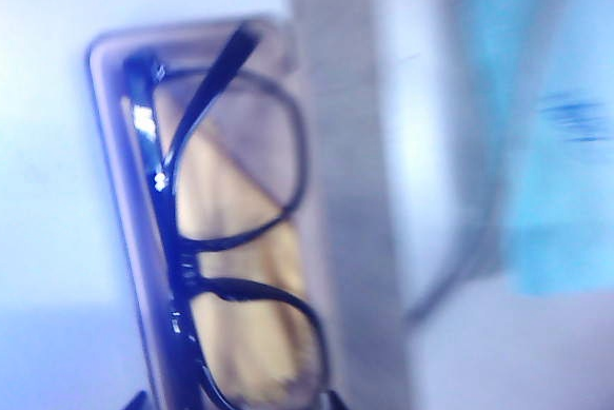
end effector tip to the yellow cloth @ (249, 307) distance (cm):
8
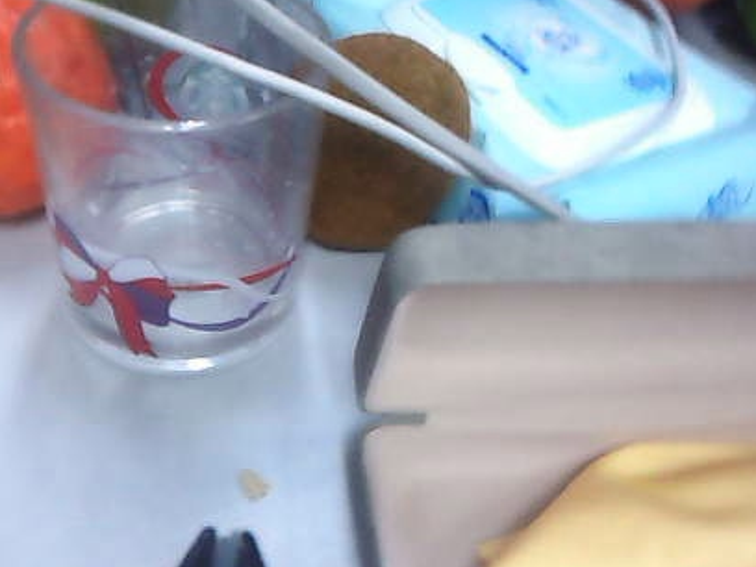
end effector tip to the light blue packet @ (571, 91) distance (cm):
24
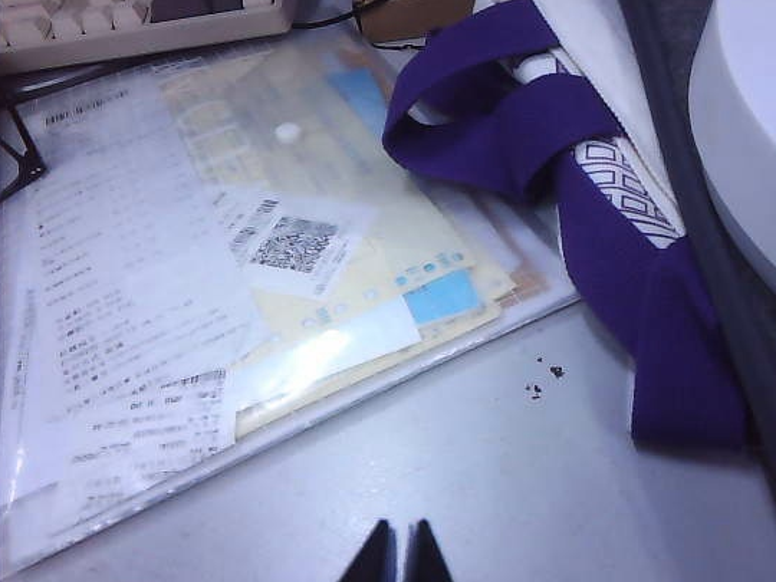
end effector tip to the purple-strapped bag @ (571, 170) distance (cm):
17
